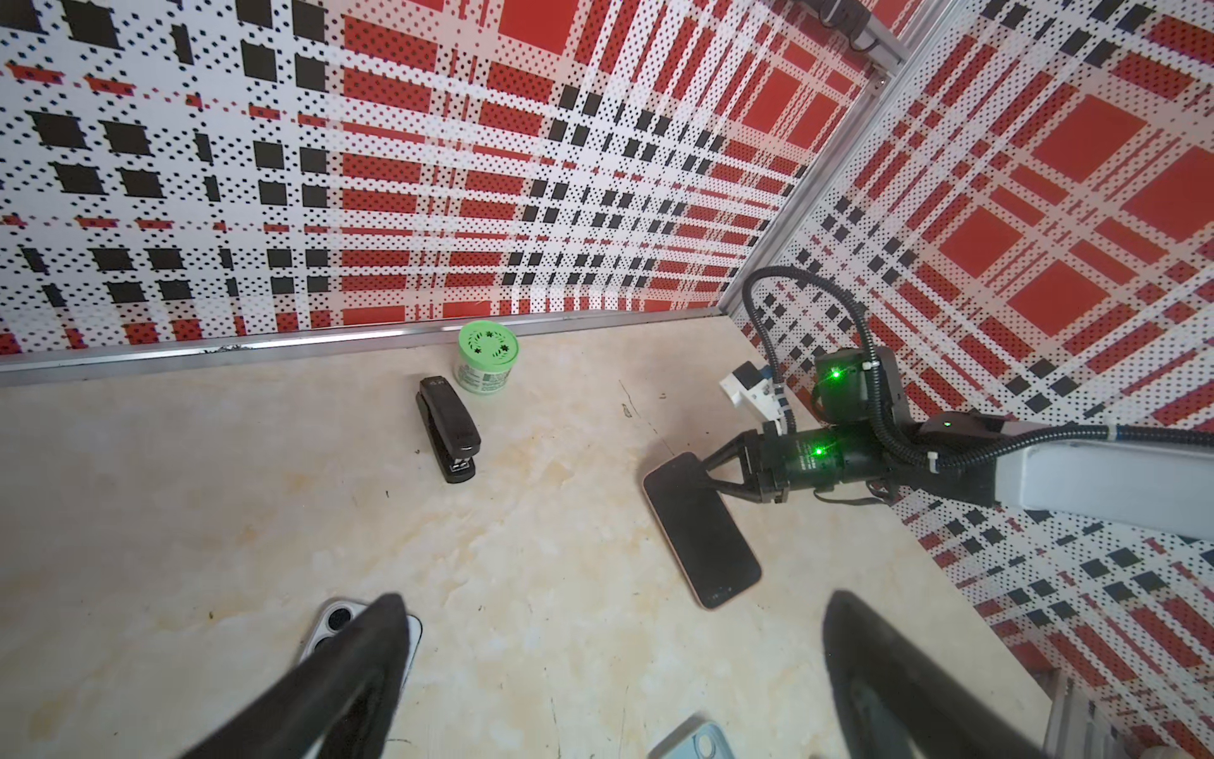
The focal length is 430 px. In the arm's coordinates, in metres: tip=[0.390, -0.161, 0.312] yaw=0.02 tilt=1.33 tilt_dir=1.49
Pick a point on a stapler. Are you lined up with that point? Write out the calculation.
Stapler: at (446, 427)
Spot straight below the gripper: below the picture
Gap right in the picture ≈ -0.073 m
Gap up in the picture ≈ 0.236 m
Picture right, in the arm's axes = (cos(yaw), sin(yaw)) = (cos(0.02), sin(0.02)) = (1.000, 0.020)
Picture up, in the arm's axes = (-sin(yaw), cos(yaw)) = (-0.020, 1.000)
Move = gap right · picture right + gap up · picture up = -0.073 · (1.000, 0.020) + 0.236 · (-0.020, 1.000) = (-0.078, 0.235) m
Goal = tip + move = (0.390, -0.161) + (-0.078, 0.235) = (0.312, 0.074) m
Distance to move = √((-0.078)² + 0.235²) = 0.248 m
Lined up (within 0.02 m)? 0.248 ≥ 0.02, so no
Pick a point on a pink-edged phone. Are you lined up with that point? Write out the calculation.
Pink-edged phone: at (702, 532)
Spot straight below the gripper: below the picture
Gap right in the picture ≈ 0.218 m
Gap up in the picture ≈ 0.216 m
Picture right, in the arm's axes = (cos(yaw), sin(yaw)) = (cos(0.02), sin(0.02)) = (1.000, 0.020)
Picture up, in the arm's axes = (-sin(yaw), cos(yaw)) = (-0.020, 1.000)
Move = gap right · picture right + gap up · picture up = 0.218 · (1.000, 0.020) + 0.216 · (-0.020, 1.000) = (0.214, 0.220) m
Goal = tip + move = (0.390, -0.161) + (0.214, 0.220) = (0.604, 0.059) m
Distance to move = √(0.214² + 0.220²) = 0.307 m
Lined up (within 0.02 m)? 0.307 ≥ 0.02, so no
